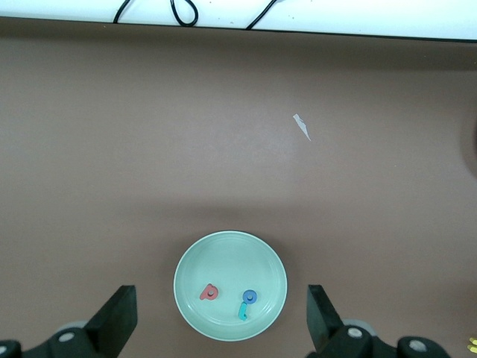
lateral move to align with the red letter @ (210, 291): left: 45 millimetres
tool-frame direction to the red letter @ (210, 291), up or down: down
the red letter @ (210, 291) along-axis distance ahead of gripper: 344 millimetres
